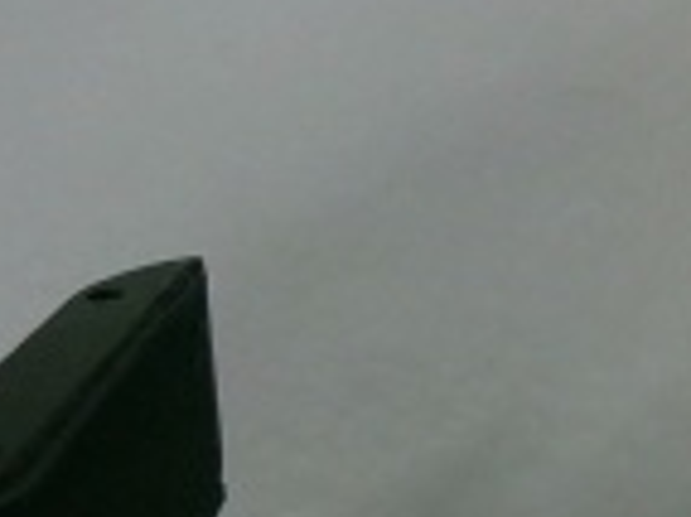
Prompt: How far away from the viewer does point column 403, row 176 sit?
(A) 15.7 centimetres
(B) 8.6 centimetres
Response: A

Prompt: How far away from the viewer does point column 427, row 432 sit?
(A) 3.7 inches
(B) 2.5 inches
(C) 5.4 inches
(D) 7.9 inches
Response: C

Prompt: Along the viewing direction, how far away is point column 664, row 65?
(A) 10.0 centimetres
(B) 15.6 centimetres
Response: B

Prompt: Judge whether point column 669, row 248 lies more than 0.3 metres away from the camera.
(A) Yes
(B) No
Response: B

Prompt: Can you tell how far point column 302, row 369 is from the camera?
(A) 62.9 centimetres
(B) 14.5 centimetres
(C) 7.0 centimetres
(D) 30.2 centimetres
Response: B

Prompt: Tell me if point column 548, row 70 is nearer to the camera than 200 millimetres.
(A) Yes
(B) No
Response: A

